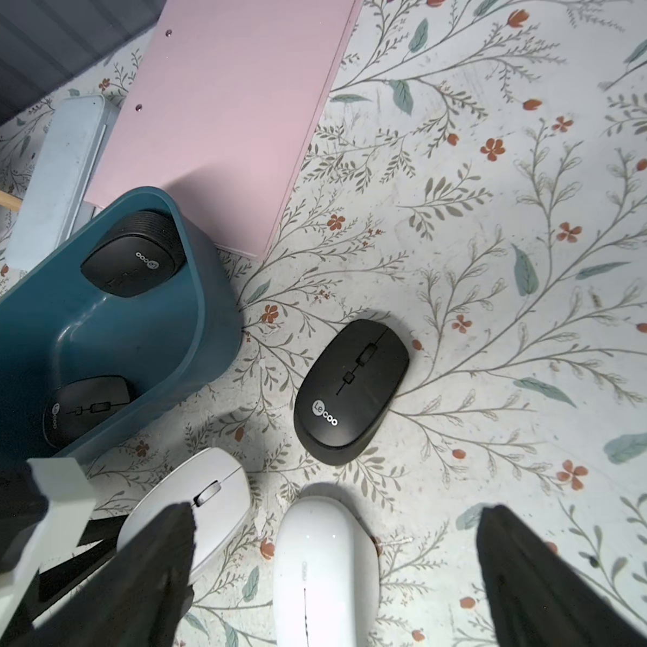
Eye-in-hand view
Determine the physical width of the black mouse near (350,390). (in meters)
0.058
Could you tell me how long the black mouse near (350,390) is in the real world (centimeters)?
9.7
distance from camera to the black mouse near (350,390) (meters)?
0.239
